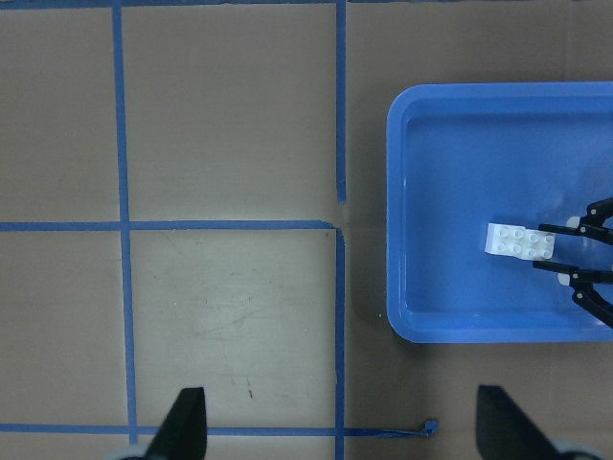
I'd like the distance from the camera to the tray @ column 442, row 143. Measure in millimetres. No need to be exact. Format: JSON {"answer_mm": 479}
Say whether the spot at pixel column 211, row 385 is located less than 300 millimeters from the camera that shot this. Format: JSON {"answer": false}
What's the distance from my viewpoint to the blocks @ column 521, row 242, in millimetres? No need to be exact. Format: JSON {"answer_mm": 467}
